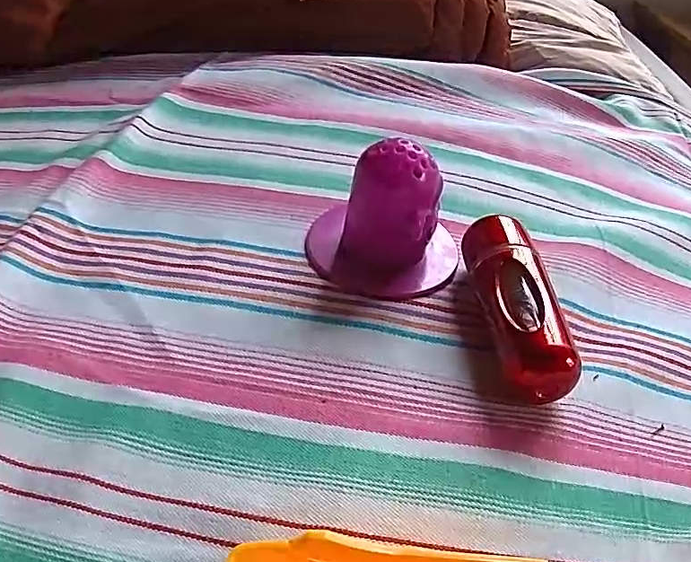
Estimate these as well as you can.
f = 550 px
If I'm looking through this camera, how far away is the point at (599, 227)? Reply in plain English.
24 cm.

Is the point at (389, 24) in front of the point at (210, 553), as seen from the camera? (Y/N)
N

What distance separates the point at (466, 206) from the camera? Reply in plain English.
I'd estimate 24 cm.

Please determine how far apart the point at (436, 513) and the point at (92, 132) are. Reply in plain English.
Roughly 25 cm in a straight line.

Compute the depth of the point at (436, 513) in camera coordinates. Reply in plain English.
Roughly 13 cm from the viewpoint.

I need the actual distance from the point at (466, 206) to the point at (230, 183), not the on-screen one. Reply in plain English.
About 10 cm apart.

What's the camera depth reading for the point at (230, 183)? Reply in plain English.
Roughly 23 cm from the viewpoint.

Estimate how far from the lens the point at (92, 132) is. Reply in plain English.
Around 27 cm.

